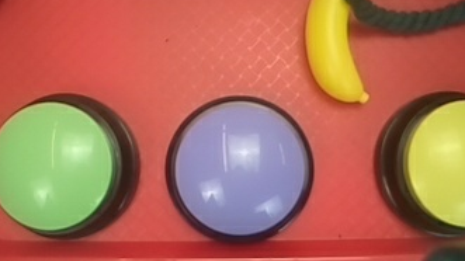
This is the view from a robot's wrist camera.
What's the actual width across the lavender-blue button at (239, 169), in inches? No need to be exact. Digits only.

3

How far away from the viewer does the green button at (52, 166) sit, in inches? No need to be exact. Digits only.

10

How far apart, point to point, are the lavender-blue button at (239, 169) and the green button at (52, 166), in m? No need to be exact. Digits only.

0.10

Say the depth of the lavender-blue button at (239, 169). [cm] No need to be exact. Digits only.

25

